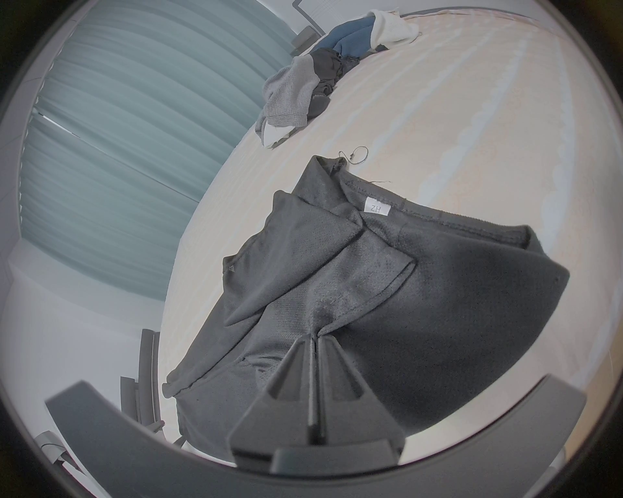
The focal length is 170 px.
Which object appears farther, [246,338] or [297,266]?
[246,338]

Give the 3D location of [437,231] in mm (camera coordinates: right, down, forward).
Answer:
(72, -10, 82)

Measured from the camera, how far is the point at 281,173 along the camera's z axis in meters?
0.253

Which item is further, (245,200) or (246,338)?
(245,200)

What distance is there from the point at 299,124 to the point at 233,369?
1.263 ft

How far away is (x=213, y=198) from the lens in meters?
0.657

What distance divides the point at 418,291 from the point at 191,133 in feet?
5.419

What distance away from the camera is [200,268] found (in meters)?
0.387

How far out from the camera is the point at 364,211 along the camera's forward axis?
0.399ft

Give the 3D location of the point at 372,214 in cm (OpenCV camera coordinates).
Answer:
(4.3, -2.5, 11.4)

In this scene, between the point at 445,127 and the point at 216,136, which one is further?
the point at 216,136

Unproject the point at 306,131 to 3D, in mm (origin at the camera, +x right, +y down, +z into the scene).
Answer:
(-9, -211, 263)

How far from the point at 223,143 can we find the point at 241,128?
19.3cm

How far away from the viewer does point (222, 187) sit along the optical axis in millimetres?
596

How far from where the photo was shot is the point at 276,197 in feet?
0.646

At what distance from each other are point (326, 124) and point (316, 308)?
0.872 feet

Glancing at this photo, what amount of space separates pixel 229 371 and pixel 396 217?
9.09 inches

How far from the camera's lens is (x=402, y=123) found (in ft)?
0.430

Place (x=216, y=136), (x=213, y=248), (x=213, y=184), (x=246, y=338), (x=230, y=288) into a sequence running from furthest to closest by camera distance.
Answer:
(x=216, y=136), (x=213, y=184), (x=213, y=248), (x=230, y=288), (x=246, y=338)

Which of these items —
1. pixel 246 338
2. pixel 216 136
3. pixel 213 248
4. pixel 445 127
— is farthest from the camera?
pixel 216 136

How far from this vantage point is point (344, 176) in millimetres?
146

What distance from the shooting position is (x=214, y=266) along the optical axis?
31.3cm

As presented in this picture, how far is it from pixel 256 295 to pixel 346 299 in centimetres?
8.3
